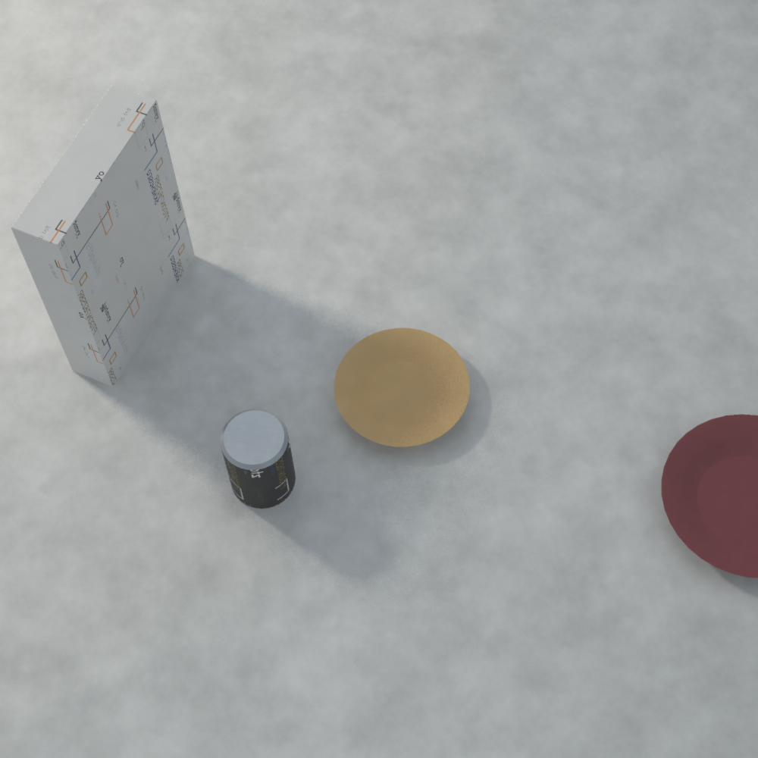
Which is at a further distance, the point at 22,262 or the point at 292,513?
the point at 22,262

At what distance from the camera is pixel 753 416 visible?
163.4 cm

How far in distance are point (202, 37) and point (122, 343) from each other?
523 millimetres

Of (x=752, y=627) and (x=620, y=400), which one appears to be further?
(x=620, y=400)

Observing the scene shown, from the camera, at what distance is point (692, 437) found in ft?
5.332

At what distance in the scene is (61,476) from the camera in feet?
5.399

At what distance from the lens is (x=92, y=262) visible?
1.530 m

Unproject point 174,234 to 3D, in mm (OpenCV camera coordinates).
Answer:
(-245, -173, 1710)

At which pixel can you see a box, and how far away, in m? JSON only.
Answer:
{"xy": [108, 235], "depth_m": 1.542}

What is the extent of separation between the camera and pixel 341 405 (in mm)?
1658

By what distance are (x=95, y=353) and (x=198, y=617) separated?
32.8 centimetres

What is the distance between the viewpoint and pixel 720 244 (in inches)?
70.07

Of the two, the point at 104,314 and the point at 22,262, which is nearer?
the point at 104,314

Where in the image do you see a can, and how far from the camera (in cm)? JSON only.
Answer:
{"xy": [258, 458], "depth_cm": 152.8}

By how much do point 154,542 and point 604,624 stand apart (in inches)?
19.97

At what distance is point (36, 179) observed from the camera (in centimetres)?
185.8

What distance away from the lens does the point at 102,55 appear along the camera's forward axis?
1960 mm

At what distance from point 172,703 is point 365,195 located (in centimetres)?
69.2

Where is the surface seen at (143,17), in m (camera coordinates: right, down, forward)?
(-0.329, -0.505, 1.992)
